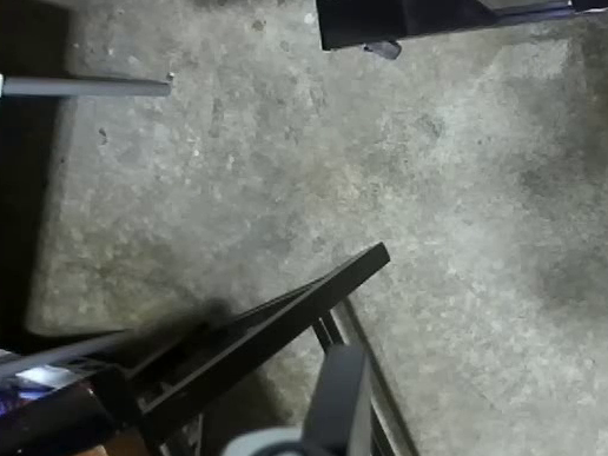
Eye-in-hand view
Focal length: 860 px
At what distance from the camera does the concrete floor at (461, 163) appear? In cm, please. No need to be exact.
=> 139cm
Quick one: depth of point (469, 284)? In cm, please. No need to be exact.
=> 139cm
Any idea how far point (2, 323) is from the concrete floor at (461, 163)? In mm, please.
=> 941mm
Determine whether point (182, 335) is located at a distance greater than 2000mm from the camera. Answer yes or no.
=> No
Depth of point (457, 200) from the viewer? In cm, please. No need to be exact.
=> 139cm
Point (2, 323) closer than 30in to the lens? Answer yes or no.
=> No
